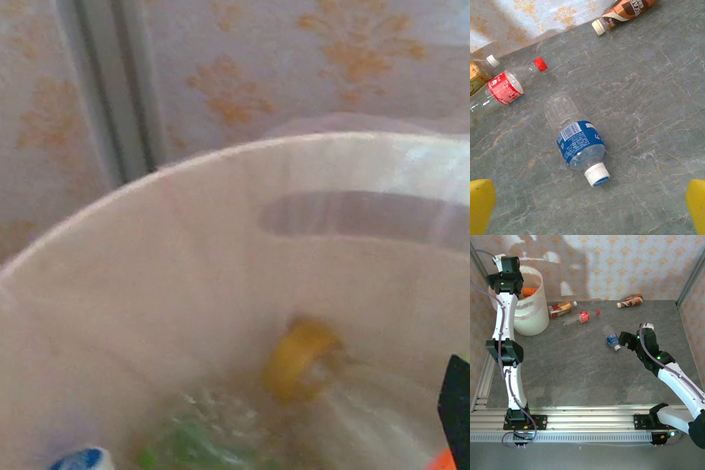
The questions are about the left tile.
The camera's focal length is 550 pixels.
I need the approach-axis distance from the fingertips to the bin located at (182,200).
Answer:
104 millimetres
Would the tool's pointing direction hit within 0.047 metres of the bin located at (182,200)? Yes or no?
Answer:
yes
